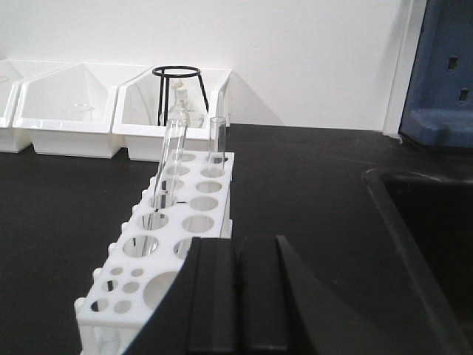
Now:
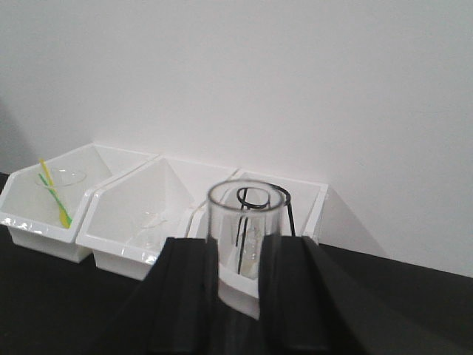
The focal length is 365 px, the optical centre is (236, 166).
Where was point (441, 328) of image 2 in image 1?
[319, 153]
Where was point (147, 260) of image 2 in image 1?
[85, 130]
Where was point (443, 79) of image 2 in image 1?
out of view
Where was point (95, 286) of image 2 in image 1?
[39, 163]
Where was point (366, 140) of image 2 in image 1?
[257, 25]
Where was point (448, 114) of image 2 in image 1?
out of view
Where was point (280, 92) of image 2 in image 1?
out of view
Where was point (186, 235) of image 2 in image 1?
[115, 105]
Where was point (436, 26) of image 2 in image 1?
out of view
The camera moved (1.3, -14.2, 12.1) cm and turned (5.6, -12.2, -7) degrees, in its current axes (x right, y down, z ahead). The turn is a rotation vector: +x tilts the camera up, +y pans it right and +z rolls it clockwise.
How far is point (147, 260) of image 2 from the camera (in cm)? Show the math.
Same point in image 1: (85, 130)
Lens distortion: small
Corrected for the turn = (85, 130) rotated by (-5.6, 12.2, 7) degrees = (173, 155)
Shift in y = 155 - 260 = -105 px
Pixels from centre = 155 - 166 = -11 px
Depth = (focal length × move down - pixels from centre × move ahead) / shift = (365 × (-14.2) - (-11) × 12.1) / (-105) = (-5183 - (-133.1)) / (-105) = -5049.9 / (-105) = 48.1 cm
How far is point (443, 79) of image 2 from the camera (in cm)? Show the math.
Same point in image 1: out of view, so can't triangulate
Estimated depth ≈ 50.7 cm
